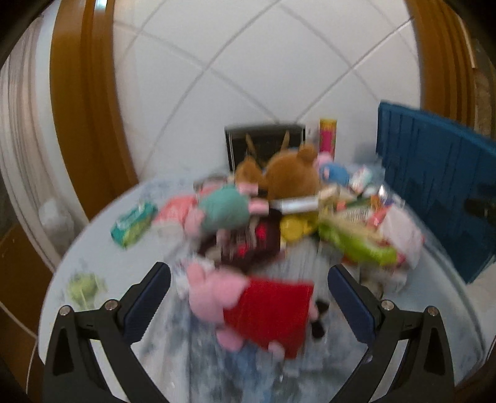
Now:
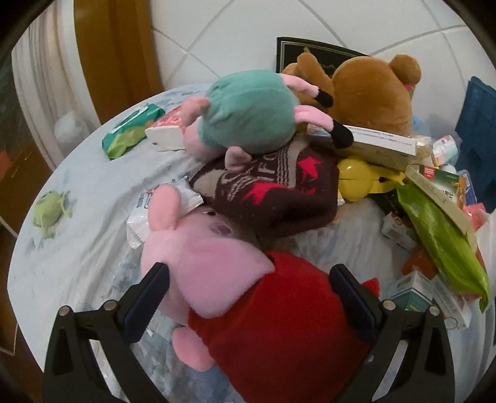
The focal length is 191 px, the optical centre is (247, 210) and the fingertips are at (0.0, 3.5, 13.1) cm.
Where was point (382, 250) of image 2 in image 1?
[321, 263]
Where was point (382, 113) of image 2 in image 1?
[298, 186]
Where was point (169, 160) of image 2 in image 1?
[174, 243]
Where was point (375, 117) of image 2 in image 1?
[294, 190]
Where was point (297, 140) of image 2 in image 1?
[253, 219]
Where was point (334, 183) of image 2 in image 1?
[277, 237]
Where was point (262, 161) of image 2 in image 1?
[237, 236]
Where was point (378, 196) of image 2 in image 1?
[311, 232]
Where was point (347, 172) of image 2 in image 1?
[285, 227]
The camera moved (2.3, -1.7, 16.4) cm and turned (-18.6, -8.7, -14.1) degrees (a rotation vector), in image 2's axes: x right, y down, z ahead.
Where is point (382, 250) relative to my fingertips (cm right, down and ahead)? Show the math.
Match in image 1: (321, 263)
Lens distortion: too large to triangulate
Depth by eye ≈ 17.8 cm
Right of the camera ≈ 15.7 cm
Down from the camera ≈ 4.8 cm
From the fingertips = (right, down, depth) - fingertips = (15.7, 4.8, 17.8) - (0.0, 3.5, 13.1) = (15.7, 1.3, 4.7) cm
Between the fingers? no
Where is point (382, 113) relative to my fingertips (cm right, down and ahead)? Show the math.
Match in image 1: (298, 186)
Lens distortion: too large to triangulate
Depth by eye ≈ 14.7 cm
Right of the camera ≈ 14.6 cm
Down from the camera ≈ -10.4 cm
From the fingertips = (right, down, depth) - fingertips = (14.6, -10.4, 14.7) - (0.0, 3.5, 13.1) = (14.6, -13.9, 1.6) cm
Between the fingers? no
